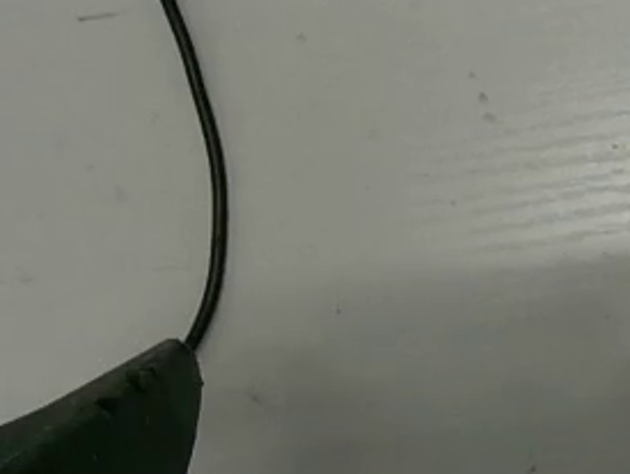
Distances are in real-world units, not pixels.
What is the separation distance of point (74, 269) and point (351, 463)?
3.16 inches

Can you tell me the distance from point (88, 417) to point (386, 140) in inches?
4.18

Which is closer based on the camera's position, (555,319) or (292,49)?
(555,319)

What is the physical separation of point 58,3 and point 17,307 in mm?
74

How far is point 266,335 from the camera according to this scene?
208mm

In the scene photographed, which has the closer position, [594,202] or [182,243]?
[594,202]

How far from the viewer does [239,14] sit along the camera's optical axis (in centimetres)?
21.4

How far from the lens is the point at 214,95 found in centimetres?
21.5

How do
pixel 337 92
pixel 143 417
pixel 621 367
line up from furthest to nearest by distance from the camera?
pixel 337 92 → pixel 621 367 → pixel 143 417

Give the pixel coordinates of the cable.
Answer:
[202,104]

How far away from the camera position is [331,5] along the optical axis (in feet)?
0.680

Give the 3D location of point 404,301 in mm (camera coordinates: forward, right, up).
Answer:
(198, 20, -14)

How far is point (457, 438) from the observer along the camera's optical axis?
0.193m

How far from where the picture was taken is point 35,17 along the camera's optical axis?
23.2 cm

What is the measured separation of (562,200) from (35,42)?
0.133m

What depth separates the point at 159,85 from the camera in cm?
22.0

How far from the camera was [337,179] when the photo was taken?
0.672ft

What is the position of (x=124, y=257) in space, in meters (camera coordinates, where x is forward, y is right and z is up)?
(0.221, -0.043, -0.005)
